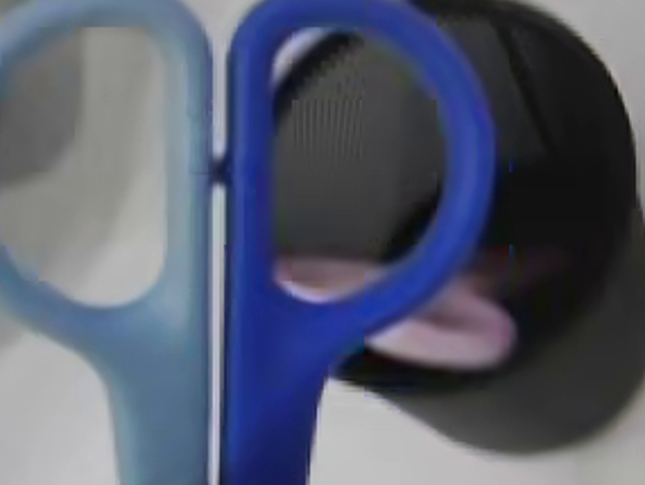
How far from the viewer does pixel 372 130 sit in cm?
27.2

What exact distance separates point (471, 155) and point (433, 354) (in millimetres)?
109

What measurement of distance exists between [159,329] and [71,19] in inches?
1.20

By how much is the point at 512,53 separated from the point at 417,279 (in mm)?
143

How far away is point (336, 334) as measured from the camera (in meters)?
0.109

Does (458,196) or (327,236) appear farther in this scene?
(327,236)

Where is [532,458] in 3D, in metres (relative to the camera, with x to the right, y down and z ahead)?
(0.057, 0.059, 0.306)

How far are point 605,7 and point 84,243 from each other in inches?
7.07

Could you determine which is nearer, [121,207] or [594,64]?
[594,64]

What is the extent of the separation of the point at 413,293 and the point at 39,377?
280mm

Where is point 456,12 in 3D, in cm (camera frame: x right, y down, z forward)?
(2.8, -4.8, 24.2)

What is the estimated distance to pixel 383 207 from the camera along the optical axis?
0.301 m

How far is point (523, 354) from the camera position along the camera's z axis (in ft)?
0.701

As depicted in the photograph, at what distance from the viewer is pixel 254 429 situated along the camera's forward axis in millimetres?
108

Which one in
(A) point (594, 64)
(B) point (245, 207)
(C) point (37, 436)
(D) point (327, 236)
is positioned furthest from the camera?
(C) point (37, 436)

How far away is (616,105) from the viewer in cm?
22.0

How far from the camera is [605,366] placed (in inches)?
9.98

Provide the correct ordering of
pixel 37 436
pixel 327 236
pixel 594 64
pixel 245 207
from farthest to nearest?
pixel 37 436 > pixel 327 236 > pixel 594 64 > pixel 245 207

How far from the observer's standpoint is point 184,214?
0.105 meters

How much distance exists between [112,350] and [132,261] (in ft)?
0.864

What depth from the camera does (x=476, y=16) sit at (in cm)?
23.9

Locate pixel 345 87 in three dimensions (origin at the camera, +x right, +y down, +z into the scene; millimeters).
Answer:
(5, -35, 255)

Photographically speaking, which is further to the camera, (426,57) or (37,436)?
(37,436)
